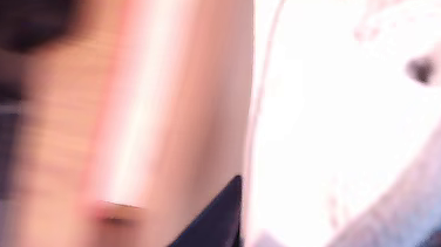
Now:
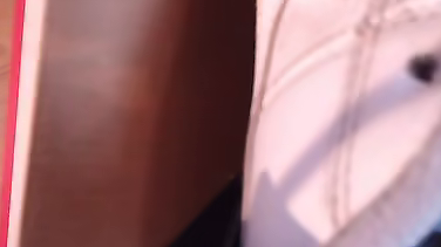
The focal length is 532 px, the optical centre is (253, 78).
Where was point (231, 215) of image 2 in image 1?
on the gripper
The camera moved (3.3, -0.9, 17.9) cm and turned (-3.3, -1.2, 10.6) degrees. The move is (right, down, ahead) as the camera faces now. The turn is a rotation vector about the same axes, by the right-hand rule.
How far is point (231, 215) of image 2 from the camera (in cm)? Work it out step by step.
In image 1: it moves with the camera, so can't triangulate
Estimated depth ≈ 10.7 cm
